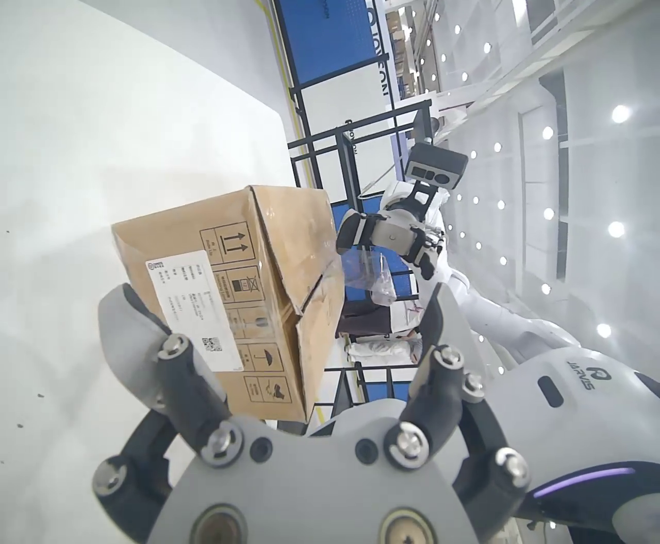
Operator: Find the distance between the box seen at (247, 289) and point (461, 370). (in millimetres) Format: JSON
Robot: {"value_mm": 182}
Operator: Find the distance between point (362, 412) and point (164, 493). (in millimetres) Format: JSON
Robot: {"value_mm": 636}
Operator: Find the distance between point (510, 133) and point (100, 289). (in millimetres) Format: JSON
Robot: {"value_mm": 6547}
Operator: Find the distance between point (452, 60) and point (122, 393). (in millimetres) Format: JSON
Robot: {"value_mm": 6566}
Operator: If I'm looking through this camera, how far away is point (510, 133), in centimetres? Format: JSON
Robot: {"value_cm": 456.7}
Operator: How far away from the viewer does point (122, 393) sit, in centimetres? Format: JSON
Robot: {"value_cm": 22.9}
